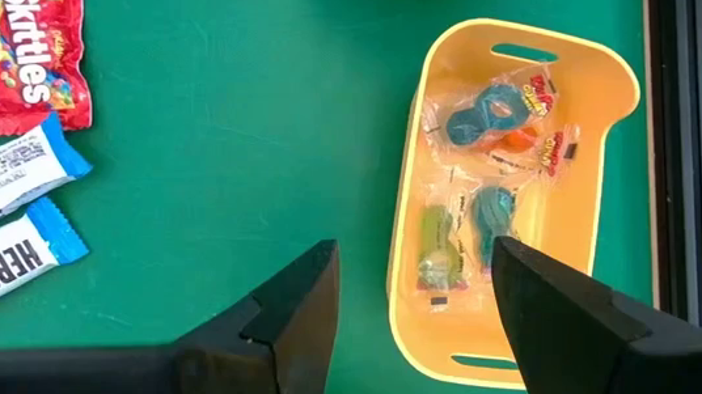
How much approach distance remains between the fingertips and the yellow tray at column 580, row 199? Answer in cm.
10.7 centimetres or so.
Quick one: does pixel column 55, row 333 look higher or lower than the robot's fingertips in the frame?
Pixel column 55, row 333 is lower in the frame.
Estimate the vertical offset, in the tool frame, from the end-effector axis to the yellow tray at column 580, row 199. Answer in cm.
The gripper should go 2.5 centimetres down.
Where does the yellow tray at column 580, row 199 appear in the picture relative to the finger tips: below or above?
The yellow tray at column 580, row 199 appears above the finger tips in the picture.
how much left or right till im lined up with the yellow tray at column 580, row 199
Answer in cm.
9.7 centimetres right or so.
